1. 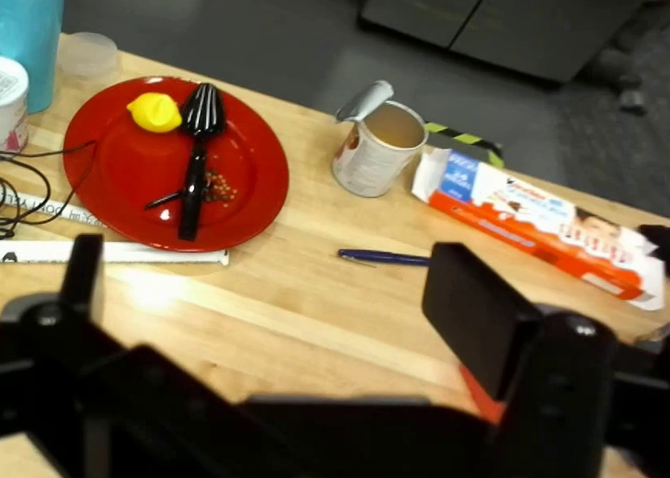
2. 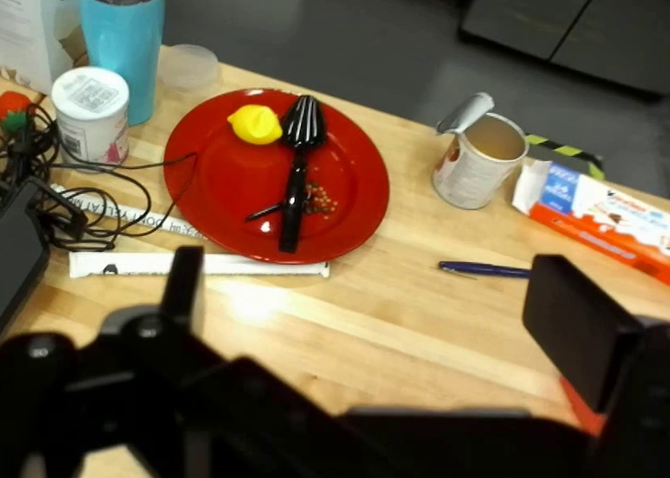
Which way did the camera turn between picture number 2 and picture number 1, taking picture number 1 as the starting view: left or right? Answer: Left
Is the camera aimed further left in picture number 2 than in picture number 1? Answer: Yes
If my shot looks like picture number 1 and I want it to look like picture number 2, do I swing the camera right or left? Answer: Left
